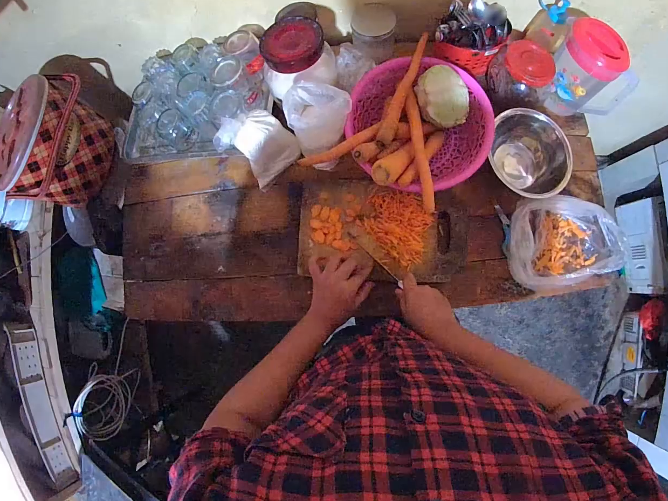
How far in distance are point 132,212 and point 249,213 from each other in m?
0.34

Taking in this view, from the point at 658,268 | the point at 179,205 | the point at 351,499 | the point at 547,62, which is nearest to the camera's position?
the point at 351,499

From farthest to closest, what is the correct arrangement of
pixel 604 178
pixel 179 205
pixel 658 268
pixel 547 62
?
pixel 604 178 > pixel 658 268 > pixel 179 205 > pixel 547 62

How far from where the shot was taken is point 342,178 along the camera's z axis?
0.60 m

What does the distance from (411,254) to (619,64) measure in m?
0.54

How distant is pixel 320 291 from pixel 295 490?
1.173 feet

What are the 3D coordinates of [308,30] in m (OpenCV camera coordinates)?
(-0.057, -0.347, 0.448)

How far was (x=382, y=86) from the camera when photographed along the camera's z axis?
1.901 feet

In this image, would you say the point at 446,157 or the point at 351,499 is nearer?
the point at 351,499

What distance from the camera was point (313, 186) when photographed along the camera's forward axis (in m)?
0.62

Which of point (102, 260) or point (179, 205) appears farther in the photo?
point (102, 260)

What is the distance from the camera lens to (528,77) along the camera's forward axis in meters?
0.47

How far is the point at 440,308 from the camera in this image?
484 millimetres

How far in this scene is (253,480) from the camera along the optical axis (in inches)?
7.42

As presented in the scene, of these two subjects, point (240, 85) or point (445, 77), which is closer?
point (445, 77)

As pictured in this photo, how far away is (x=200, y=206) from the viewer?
2.166ft

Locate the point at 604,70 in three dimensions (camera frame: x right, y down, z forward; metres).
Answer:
(0.455, -0.317, 0.369)

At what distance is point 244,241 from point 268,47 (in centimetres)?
35.4

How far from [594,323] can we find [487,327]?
2.141 feet

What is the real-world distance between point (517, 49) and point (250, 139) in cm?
49.8

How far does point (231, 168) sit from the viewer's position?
2.166 feet

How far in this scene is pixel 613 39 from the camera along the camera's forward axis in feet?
1.12

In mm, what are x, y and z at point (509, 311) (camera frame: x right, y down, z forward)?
(770, 284, 1316)
